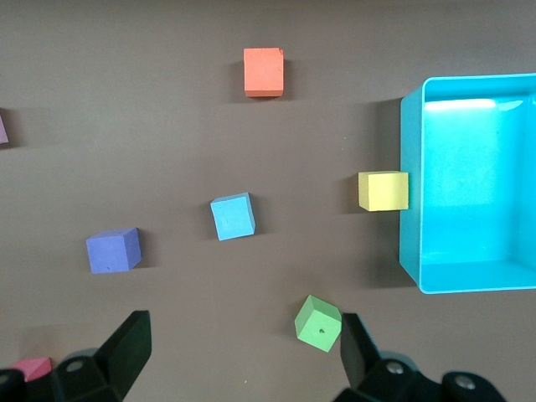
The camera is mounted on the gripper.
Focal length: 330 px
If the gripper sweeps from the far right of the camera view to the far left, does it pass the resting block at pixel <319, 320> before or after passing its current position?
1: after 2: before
2
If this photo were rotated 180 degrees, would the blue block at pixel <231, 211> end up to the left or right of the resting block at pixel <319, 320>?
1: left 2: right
2
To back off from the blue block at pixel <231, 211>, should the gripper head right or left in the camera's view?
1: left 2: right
2
